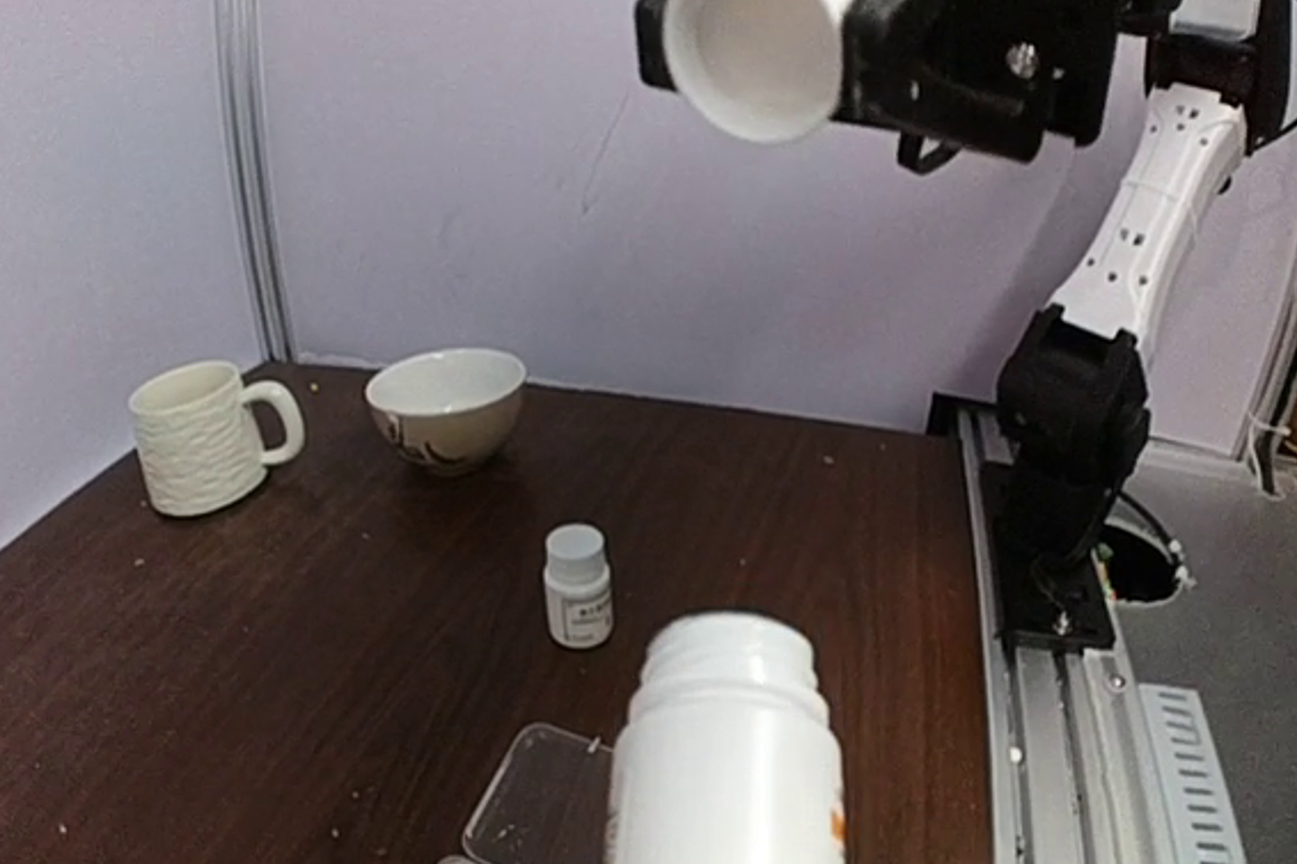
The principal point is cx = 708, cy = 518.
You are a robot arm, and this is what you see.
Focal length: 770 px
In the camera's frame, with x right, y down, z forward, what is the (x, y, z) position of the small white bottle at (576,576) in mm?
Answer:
(-65, 28, 369)
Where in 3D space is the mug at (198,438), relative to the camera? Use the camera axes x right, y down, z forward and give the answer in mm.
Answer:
(-358, -55, 455)
